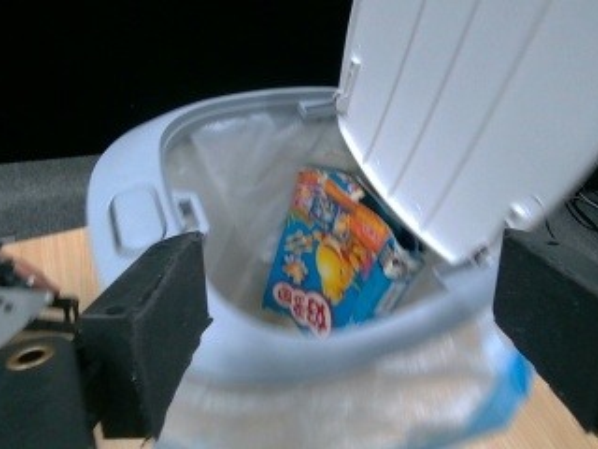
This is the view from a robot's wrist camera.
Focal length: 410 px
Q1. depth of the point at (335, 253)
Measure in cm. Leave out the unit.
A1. 32.1

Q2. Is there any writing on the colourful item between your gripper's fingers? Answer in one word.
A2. Yes

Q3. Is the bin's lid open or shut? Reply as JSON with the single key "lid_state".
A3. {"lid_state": "open"}

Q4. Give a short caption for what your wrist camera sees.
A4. Bright snack packaging inside a lined bin

